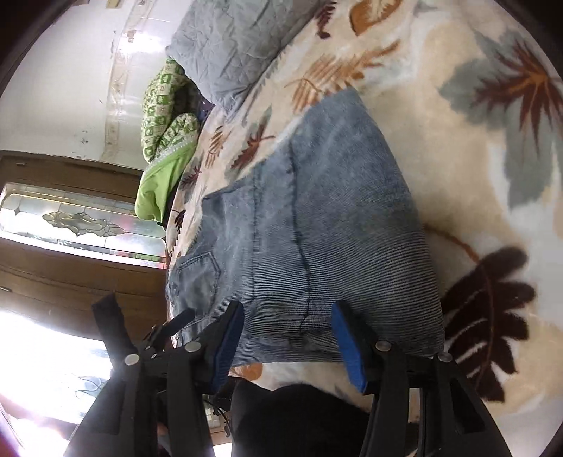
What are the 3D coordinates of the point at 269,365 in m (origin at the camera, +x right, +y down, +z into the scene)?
(-0.016, 0.123, 0.204)

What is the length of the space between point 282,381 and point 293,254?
0.135m

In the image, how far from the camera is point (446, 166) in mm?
88

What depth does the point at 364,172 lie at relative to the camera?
4.59 inches

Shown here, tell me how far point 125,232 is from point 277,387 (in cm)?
118.2

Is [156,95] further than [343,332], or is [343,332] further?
[156,95]

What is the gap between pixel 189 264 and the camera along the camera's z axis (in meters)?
0.342

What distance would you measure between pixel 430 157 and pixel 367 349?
4.27 inches

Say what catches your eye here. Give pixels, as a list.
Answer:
- leaf-print bed (475, 147)

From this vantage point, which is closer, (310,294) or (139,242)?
(310,294)

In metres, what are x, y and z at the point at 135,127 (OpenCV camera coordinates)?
(-0.826, -0.674, 0.845)

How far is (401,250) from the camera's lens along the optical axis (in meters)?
0.096

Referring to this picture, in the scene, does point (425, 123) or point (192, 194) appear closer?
point (425, 123)

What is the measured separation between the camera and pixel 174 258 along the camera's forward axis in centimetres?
63.0

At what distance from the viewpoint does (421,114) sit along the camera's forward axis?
0.099m

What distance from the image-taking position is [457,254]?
0.082 m

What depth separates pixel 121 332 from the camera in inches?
5.50

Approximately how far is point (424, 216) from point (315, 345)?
0.342 feet
